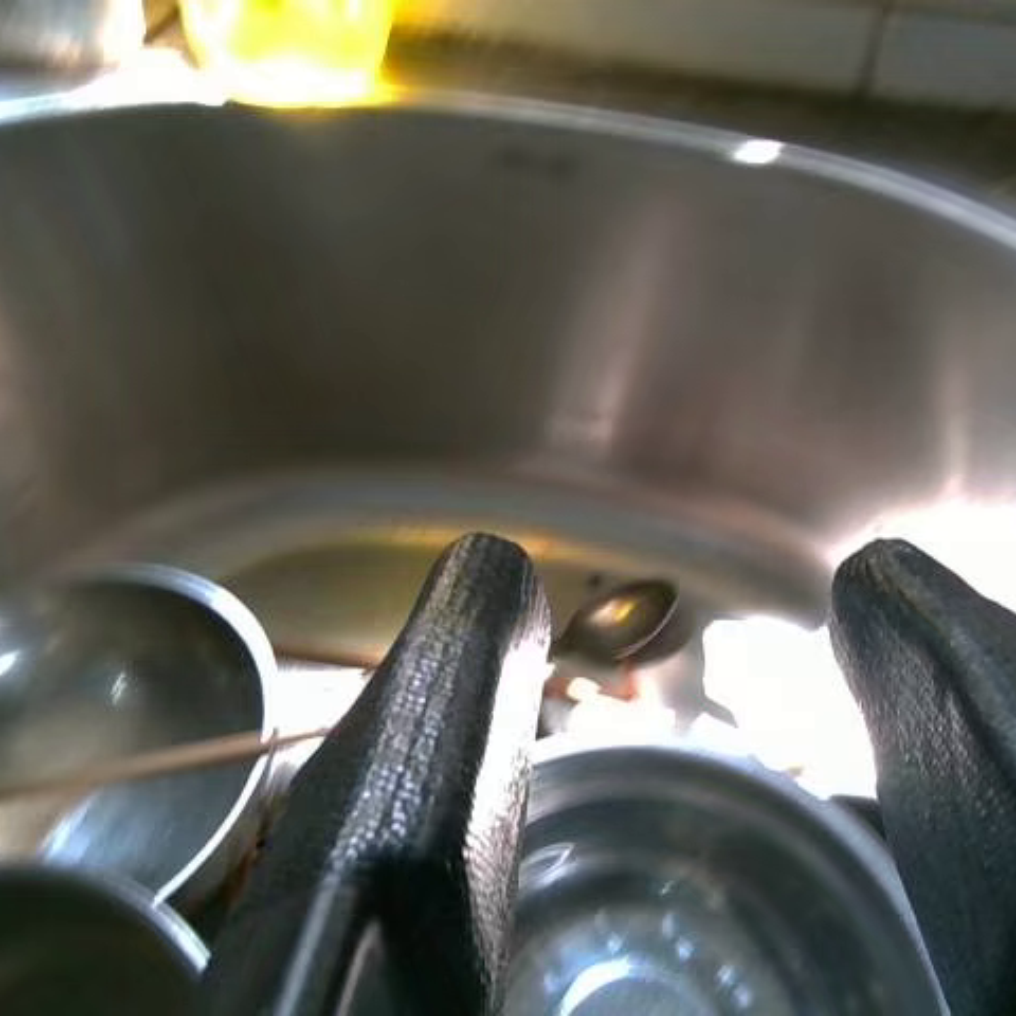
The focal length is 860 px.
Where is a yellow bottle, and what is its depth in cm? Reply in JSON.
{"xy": [276, 51], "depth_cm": 31.9}
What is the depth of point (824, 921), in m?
0.253
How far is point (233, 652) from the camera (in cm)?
34.0
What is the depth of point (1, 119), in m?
0.294
